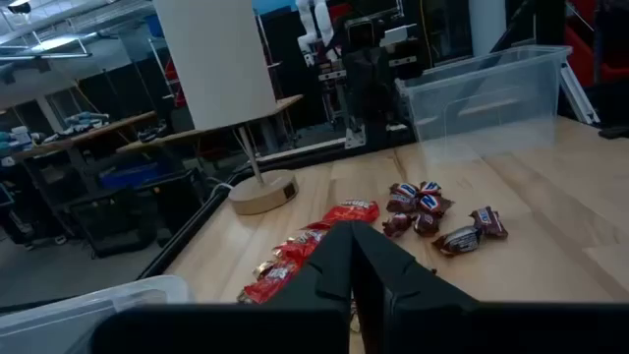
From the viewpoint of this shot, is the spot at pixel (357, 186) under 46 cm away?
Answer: No
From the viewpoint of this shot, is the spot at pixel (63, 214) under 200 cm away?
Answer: No
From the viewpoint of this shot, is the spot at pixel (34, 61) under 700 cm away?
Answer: Yes
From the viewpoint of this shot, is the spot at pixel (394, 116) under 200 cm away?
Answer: Yes
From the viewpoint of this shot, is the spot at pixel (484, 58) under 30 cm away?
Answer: No
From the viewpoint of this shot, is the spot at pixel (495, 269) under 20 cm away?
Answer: No
